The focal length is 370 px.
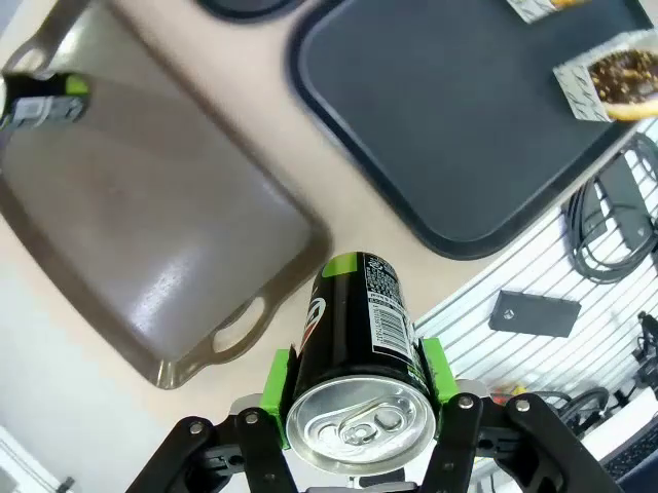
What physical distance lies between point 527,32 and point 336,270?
0.904 feet

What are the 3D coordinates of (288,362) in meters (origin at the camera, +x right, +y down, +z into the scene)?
(-0.015, 0.041, 0.132)

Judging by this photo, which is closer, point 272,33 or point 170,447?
point 170,447

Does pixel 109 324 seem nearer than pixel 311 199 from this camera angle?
No

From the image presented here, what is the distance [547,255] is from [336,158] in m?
0.364

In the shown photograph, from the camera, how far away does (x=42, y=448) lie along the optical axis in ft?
1.892

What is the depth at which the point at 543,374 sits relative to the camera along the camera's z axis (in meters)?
0.552

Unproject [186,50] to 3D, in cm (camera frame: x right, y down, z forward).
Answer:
(-12.7, -18.0, 28.2)

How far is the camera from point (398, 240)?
332 millimetres

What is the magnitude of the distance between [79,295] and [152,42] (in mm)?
291

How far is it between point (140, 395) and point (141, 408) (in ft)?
0.095

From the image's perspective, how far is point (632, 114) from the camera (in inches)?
7.84

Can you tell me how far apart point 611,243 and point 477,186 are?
33.7 centimetres

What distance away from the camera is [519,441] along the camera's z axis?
0.087m

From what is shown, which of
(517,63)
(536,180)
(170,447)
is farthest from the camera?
(536,180)

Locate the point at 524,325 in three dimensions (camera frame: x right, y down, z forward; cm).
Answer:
(30.1, 11.3, 51.0)

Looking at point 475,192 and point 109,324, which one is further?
point 109,324

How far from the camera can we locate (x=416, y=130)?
29.5 cm

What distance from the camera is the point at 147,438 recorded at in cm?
47.8

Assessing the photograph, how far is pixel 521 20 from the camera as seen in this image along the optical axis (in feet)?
0.819

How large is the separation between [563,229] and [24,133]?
716 mm

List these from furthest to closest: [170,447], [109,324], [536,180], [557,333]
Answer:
[557,333] → [109,324] → [536,180] → [170,447]

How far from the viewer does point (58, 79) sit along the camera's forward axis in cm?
24.7
